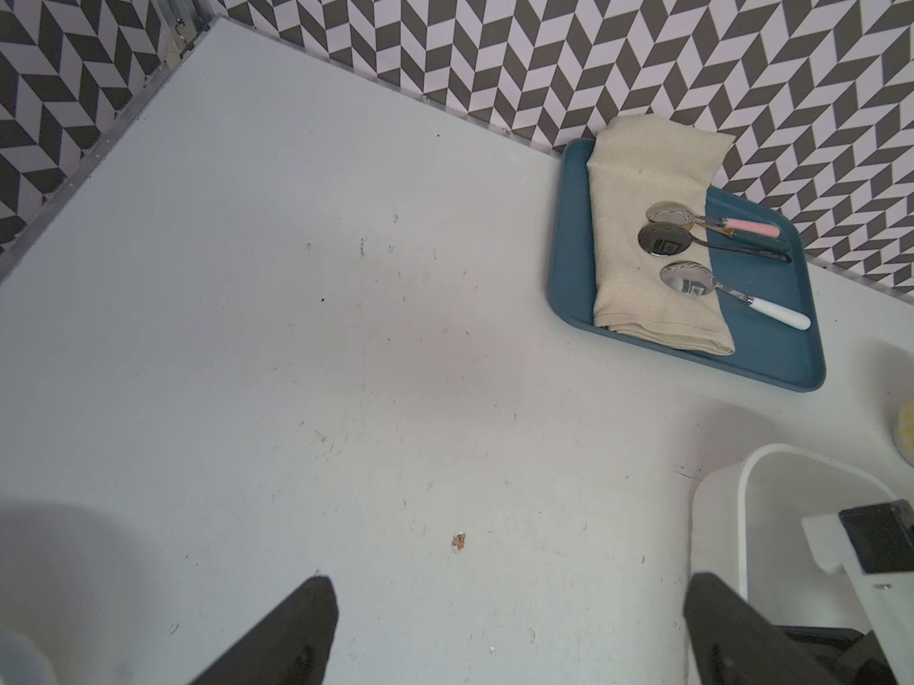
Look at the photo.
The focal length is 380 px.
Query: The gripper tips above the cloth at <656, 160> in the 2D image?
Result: no
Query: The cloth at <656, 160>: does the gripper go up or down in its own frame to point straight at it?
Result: up
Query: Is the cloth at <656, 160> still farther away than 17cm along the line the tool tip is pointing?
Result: yes
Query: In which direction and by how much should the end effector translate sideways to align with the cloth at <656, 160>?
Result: 19.4cm right
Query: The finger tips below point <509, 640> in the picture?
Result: no
